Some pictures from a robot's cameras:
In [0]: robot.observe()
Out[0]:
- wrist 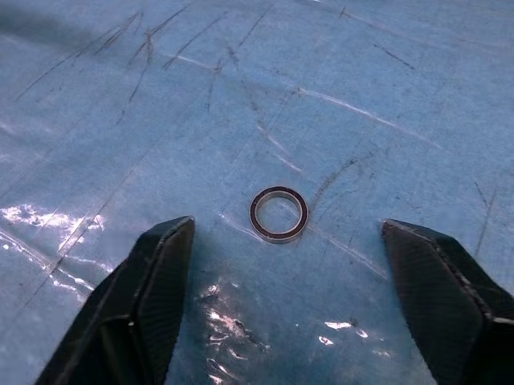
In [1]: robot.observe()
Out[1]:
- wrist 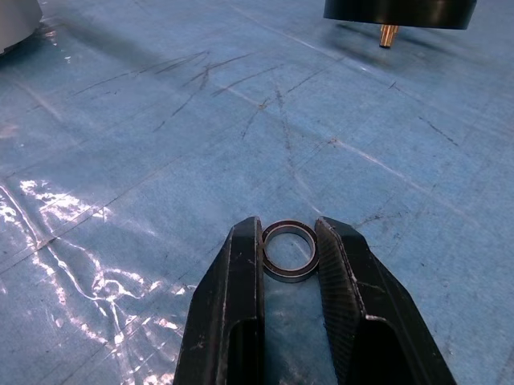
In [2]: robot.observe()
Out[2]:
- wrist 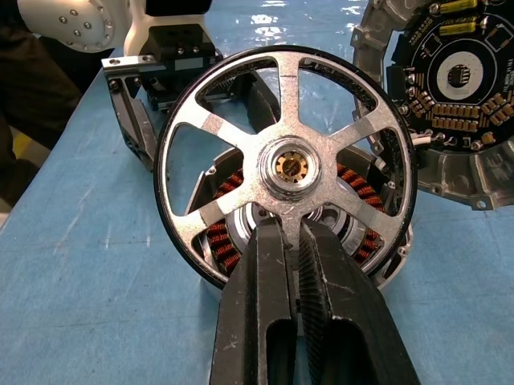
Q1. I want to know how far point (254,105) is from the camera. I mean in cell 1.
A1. Somewhere near 156 mm.

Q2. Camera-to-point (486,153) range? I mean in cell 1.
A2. Depth: 139 mm.

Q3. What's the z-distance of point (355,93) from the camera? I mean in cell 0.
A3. 140 mm from the camera.

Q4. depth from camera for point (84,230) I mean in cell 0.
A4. 114 mm, roughly.

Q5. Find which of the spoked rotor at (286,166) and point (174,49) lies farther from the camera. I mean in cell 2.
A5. It's point (174,49).

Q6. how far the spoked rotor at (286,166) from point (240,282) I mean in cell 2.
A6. About 39 mm apart.

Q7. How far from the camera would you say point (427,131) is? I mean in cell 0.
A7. 129 mm, roughly.

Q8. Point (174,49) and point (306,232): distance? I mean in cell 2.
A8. Estimated: 156 mm.

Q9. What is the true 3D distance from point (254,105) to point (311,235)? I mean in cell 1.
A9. About 79 mm apart.

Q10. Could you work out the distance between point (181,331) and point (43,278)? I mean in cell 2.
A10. Straight line: 88 mm.

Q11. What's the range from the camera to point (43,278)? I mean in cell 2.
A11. 173 mm or so.

